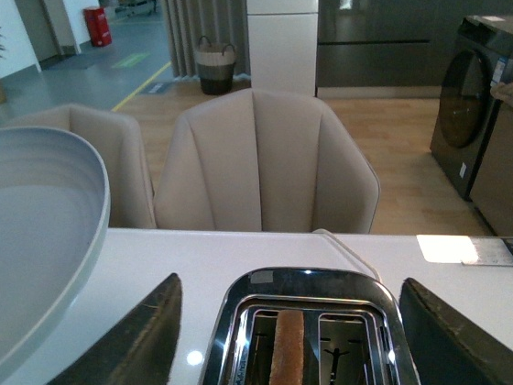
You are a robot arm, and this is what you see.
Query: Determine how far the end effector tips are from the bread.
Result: 12.6 cm
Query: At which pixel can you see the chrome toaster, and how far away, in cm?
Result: (x=310, y=289), 30.9 cm
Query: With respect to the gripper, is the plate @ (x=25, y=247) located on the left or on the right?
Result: Left
